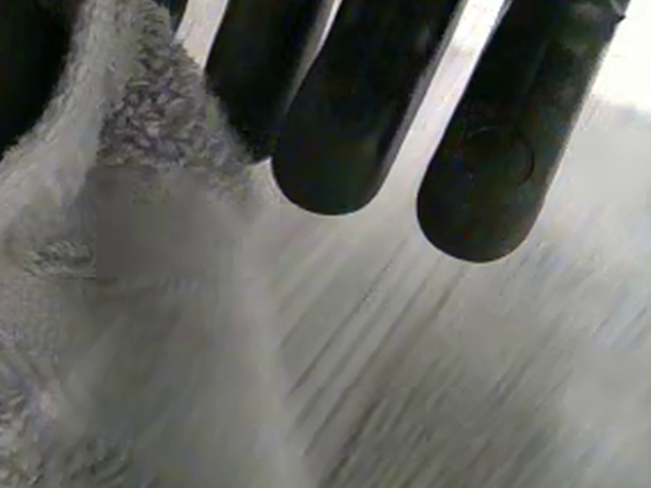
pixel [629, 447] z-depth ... 7.5 inches.
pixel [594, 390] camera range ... 7.9 inches.
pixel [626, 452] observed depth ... 7.5 inches.
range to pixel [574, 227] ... 9.7 inches.
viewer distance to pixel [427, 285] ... 8.3 inches.
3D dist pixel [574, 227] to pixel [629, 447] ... 2.8 inches.
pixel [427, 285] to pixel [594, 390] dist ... 1.6 inches.
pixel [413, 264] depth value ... 8.5 inches.
